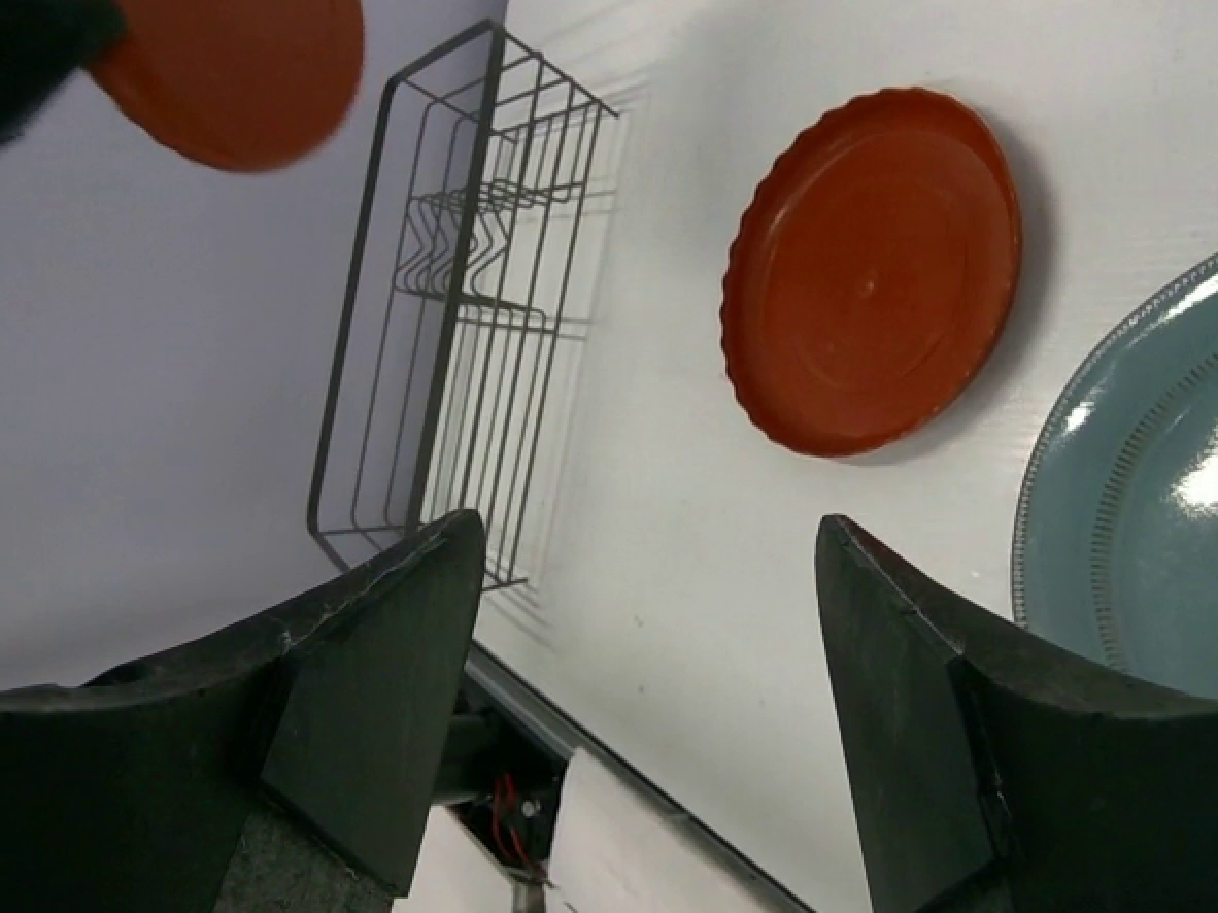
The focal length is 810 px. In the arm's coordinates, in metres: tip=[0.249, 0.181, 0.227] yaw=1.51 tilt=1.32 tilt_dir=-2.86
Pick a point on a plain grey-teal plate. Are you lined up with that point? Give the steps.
Plain grey-teal plate: pixel (1165, 545)
Going straight down, the gripper lands at: (1160, 585)
Error right in the image ≈ 0.003 m
Error up in the image ≈ 0.012 m
Image right, in the arm's axes = (cos(yaw), sin(yaw)) = (cos(1.51), sin(1.51)) = (0.061, 0.998)
Image up, in the arm's axes = (-sin(yaw), cos(yaw)) = (-0.998, 0.061)
Move = error right × image right + error up × image up = 0.003 × (0.061, 0.998) + 0.012 × (-0.998, 0.061) = (-0.012, 0.004) m
New position = tip + move = (0.249, 0.181) + (-0.012, 0.004) = (0.237, 0.185) m
Length of the move = √((-0.012)² + 0.004²) = 0.013 m
Lined up (within 0.02 m)? 0.013 < 0.02, so yes
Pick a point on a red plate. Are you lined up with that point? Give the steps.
Red plate: pixel (876, 248)
Going straight down, the gripper lands at: (1160, 585)
Error right in the image ≈ -0.100 m
Error up in the image ≈ 0.164 m
Image right, in the arm's axes = (cos(yaw), sin(yaw)) = (cos(1.51), sin(1.51)) = (0.061, 0.998)
Image up, in the arm's axes = (-sin(yaw), cos(yaw)) = (-0.998, 0.061)
Move = error right × image right + error up × image up = -0.100 × (0.061, 0.998) + 0.164 × (-0.998, 0.061) = (-0.170, -0.090) m
New position = tip + move = (0.249, 0.181) + (-0.170, -0.090) = (0.079, 0.091) m
Length of the move = √((-0.170)² + (-0.090)²) = 0.192 m
Lined up (within 0.02 m)? 0.192 ≥ 0.02, so no
